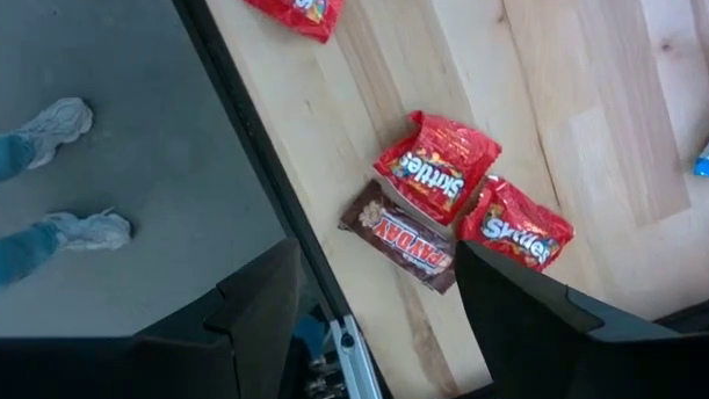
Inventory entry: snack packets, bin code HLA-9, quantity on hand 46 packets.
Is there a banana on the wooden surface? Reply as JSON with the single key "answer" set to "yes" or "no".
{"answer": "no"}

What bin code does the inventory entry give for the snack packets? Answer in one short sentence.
The bin code is HLA-9.

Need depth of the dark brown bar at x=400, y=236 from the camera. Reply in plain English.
About 26.3 centimeters from the camera.

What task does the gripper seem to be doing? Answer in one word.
Picking

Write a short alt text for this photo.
Wrapped candy on a wooden tabletop

